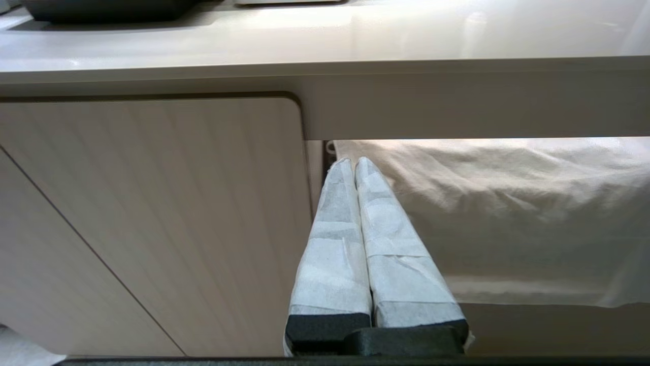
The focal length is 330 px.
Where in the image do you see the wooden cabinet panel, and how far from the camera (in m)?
(152,218), 0.531 m

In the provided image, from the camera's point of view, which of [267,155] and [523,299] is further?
[523,299]

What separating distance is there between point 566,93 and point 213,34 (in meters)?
0.438

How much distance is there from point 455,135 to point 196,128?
328 mm

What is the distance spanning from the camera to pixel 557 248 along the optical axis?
682 mm

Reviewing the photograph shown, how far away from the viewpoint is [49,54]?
0.409m

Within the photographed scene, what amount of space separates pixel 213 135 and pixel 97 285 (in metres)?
0.526

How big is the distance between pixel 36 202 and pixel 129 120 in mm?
267

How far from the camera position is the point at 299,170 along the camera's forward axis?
17.76 inches

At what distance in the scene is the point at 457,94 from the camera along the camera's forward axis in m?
0.380

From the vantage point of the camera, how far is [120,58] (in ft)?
1.274

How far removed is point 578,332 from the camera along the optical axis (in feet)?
2.677

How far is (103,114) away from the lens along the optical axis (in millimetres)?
399

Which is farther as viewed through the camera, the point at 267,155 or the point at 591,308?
the point at 591,308

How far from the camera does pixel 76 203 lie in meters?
0.513

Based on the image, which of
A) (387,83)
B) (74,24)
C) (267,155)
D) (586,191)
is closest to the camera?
(387,83)

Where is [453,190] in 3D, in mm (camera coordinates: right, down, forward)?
(258, 6, 672)

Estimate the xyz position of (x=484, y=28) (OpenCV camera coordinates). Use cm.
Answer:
(20.0, -20.1, 41.6)
